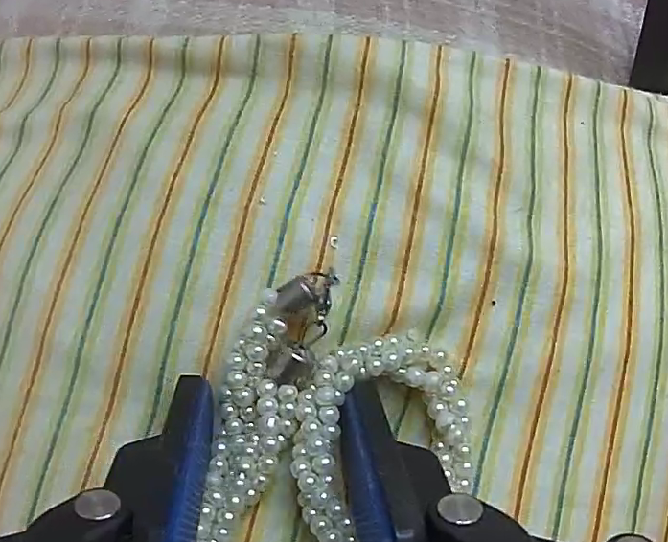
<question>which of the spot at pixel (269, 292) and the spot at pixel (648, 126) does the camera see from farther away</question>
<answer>spot at pixel (648, 126)</answer>
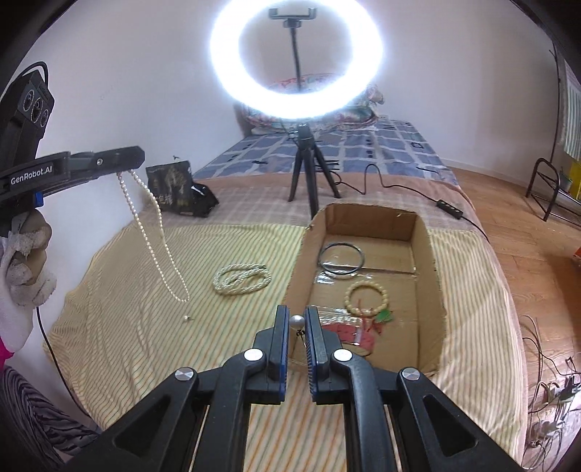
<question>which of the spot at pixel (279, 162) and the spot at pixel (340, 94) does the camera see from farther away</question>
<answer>spot at pixel (279, 162)</answer>
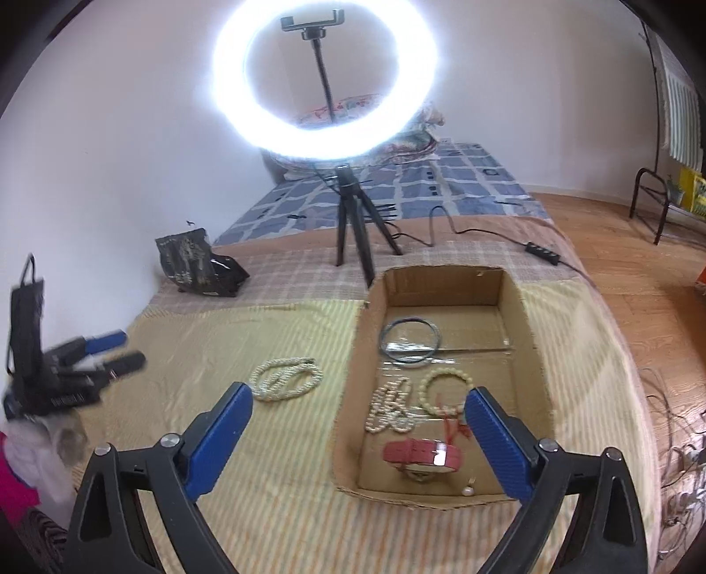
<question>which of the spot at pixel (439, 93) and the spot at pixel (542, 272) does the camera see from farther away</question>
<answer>spot at pixel (439, 93)</answer>
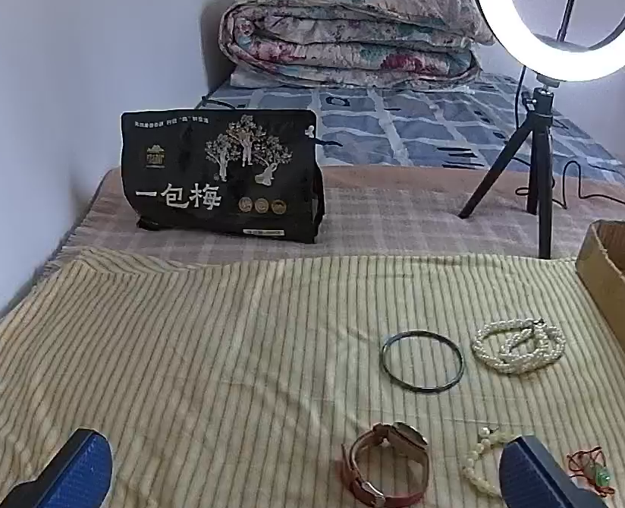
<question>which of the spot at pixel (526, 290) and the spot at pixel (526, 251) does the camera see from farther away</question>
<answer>spot at pixel (526, 251)</answer>
